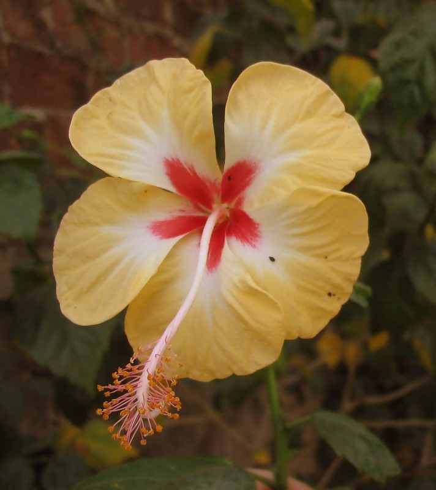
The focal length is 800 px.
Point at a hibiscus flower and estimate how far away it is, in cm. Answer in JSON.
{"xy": [209, 224], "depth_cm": 30.8}
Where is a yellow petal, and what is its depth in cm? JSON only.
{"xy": [211, 318], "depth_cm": 30.0}
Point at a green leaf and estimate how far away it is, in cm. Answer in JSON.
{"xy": [60, 338], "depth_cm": 39.6}
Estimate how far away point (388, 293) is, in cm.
46.1
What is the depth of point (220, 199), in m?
0.322
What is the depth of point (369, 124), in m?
0.538
